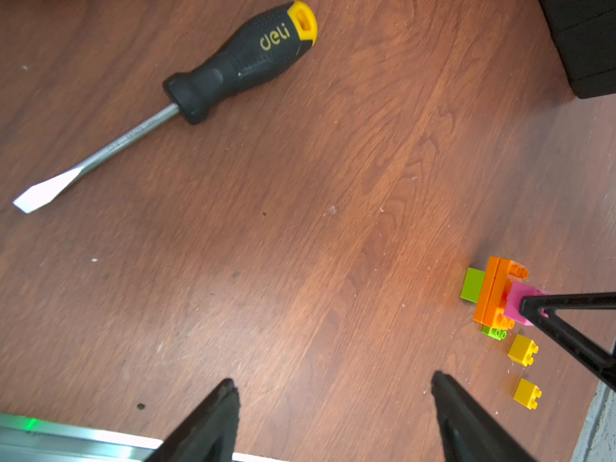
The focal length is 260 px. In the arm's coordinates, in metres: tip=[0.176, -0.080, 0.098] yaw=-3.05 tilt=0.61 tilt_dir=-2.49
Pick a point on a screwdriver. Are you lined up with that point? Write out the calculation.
Screwdriver: pixel (239, 60)
Spot straight below the gripper: (268, 293)
Offset right in the image: about -0.015 m
Offset up in the image: about 0.127 m
Image right, in the arm's axes = (cos(yaw), sin(yaw)) = (cos(-3.05), sin(-3.05)) = (-0.996, -0.091)
Image up, in the arm's axes = (-sin(yaw), cos(yaw)) = (0.091, -0.996)
Move = offset right * image right + offset up * image up = -0.015 * (-0.996, -0.091) + 0.127 * (0.091, -0.996) = (0.026, -0.125) m
Target = tip + move = (0.176, -0.080) + (0.026, -0.125) = (0.202, -0.205) m
Distance to move = sqrt(0.026^2 + (-0.125)^2) = 0.128 m
Lined up (within 0.02 m)? 0.128 >= 0.02, so no
